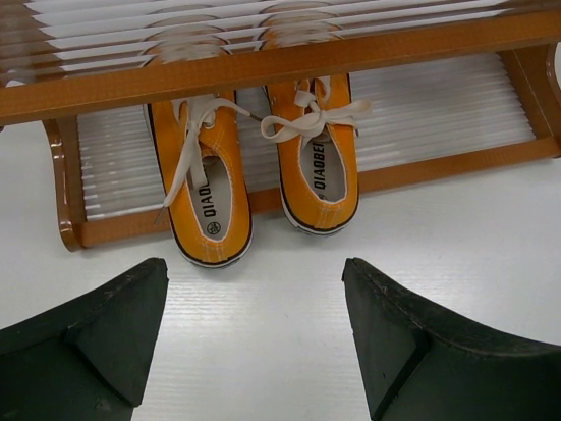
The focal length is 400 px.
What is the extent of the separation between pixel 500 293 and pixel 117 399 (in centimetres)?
37.1

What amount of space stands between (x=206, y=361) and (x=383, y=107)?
0.30 m

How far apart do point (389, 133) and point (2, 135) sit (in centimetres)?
38.4

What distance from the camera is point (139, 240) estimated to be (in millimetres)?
360

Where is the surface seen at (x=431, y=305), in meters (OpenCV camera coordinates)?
(0.037, 0.023, 0.097)

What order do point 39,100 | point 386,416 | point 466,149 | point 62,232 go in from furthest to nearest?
point 466,149 → point 62,232 → point 39,100 → point 386,416

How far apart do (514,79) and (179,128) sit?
37.1 centimetres

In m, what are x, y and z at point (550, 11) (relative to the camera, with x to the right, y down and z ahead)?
(0.186, -0.136, 0.280)

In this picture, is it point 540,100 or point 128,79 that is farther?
point 540,100

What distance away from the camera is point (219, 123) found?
31.1 cm

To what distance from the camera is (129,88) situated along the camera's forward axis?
0.23m

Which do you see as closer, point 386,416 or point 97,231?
point 386,416

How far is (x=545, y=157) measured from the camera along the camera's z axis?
1.333ft

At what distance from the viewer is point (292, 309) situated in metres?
0.35

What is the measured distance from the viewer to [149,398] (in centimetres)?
31.9

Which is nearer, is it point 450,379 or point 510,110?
point 450,379

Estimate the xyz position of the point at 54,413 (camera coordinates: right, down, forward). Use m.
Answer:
(-0.043, 0.038, 0.072)

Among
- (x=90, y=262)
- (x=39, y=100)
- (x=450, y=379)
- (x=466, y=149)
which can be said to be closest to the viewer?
(x=450, y=379)

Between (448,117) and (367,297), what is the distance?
1.198 ft

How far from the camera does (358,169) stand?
39.8 centimetres

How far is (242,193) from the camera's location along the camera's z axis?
0.32 meters

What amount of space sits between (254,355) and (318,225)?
0.410ft

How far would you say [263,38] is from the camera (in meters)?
0.38
